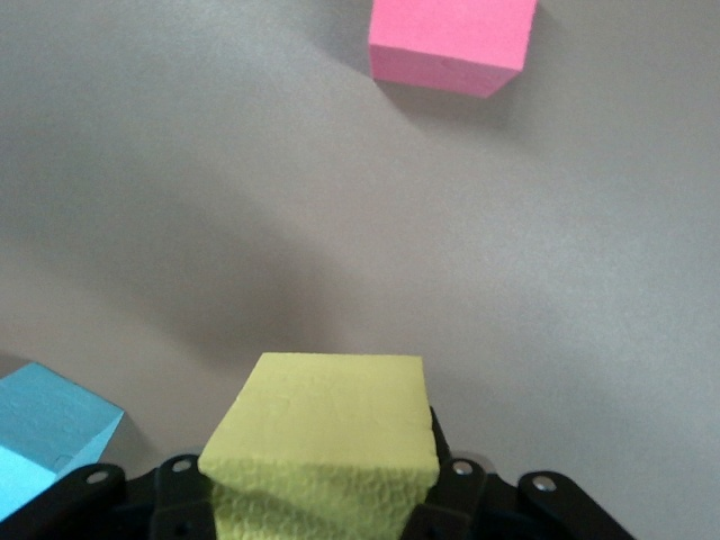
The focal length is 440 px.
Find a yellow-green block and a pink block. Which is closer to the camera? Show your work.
Yellow-green block: at (321, 452), depth: about 10.9 cm
Pink block: at (456, 45), depth: about 16.2 cm
Comparison: 10.9 < 16.2
Closer: yellow-green block
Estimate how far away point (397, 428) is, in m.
0.120
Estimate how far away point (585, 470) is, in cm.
26.5
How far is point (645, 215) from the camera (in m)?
0.231
